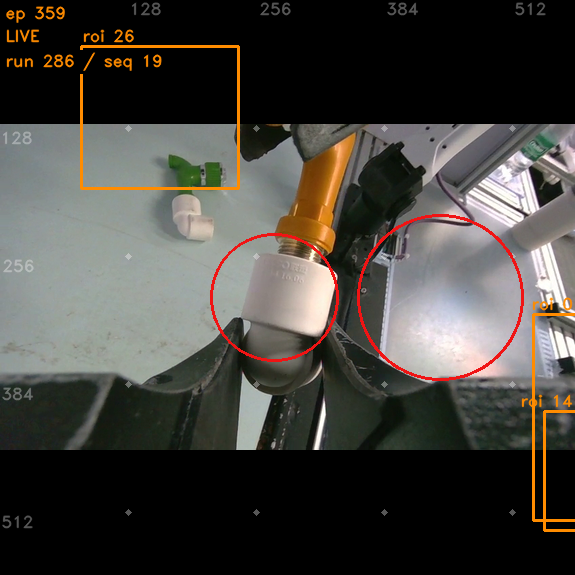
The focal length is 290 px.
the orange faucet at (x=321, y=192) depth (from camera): 13 cm
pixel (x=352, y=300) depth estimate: 45 cm
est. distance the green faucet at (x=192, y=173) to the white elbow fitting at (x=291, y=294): 37 cm
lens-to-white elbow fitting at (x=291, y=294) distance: 12 cm
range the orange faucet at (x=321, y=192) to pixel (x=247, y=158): 4 cm
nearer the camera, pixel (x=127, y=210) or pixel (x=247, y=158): pixel (x=247, y=158)
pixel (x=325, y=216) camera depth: 13 cm
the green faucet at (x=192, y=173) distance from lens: 42 cm
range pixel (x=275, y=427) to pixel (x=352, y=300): 21 cm
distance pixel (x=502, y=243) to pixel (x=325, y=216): 75 cm
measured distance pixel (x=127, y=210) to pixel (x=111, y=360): 20 cm
